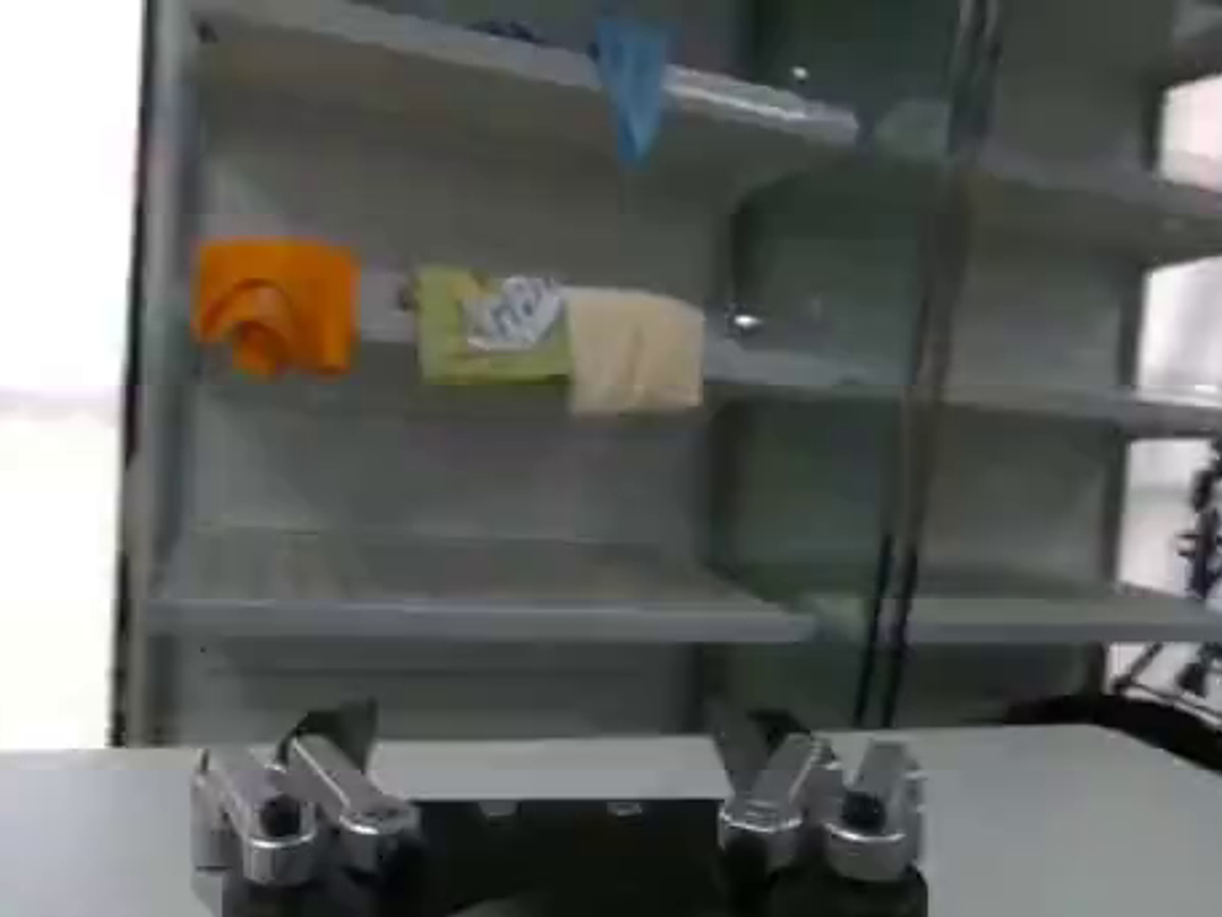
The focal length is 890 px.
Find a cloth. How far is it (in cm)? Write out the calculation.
Pixel: (271, 284)
Endpoints: (193, 308), (354, 308)
Span in pixels = 354 - 193 = 161 px
True span ≈ 18.1 cm
Depth = focal length × true span / span in pixels = 890 × 18.1 / 161 = 100.1 cm
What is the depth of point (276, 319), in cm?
99.8
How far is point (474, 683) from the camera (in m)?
1.51
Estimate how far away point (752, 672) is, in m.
1.47
